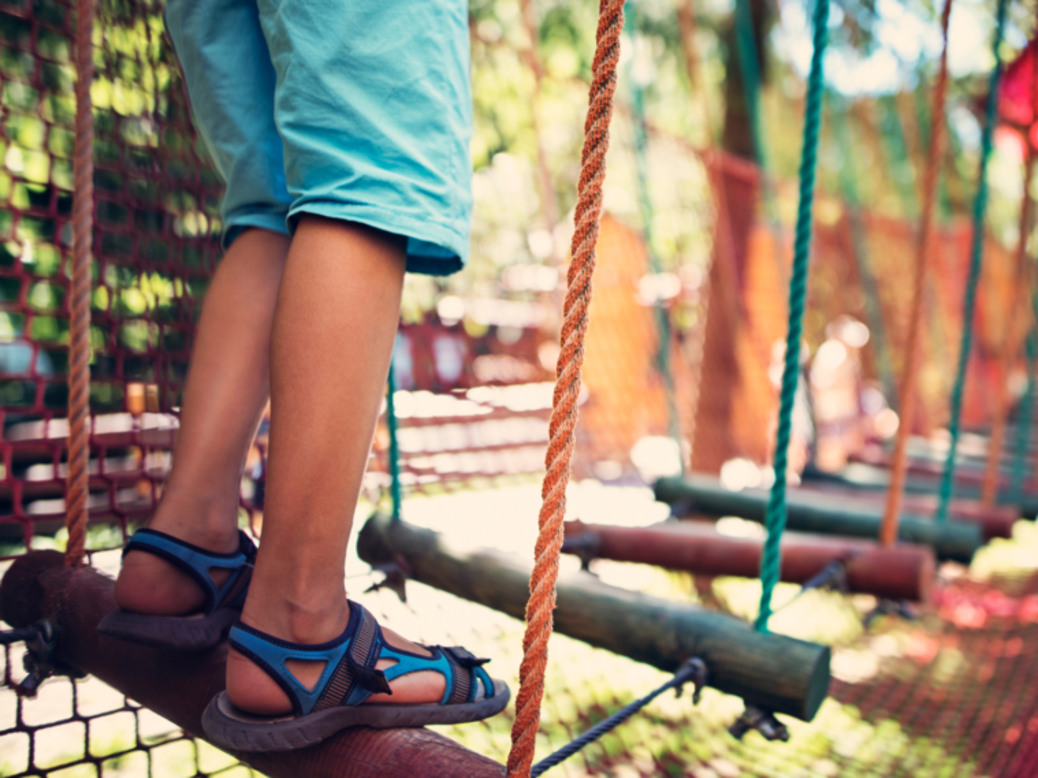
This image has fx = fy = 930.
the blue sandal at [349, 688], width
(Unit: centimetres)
Close to 7.9 cm.
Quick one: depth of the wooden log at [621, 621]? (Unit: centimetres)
Roughly 89.1 cm from the viewpoint.
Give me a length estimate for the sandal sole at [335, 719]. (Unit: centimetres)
I'd say 18.9 cm.
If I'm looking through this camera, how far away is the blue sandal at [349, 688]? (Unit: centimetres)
That's 59.7 cm.
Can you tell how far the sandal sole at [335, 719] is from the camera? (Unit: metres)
About 0.588 m from the camera.
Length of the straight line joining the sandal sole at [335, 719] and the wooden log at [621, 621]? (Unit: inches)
My estimate is 14.2 in.
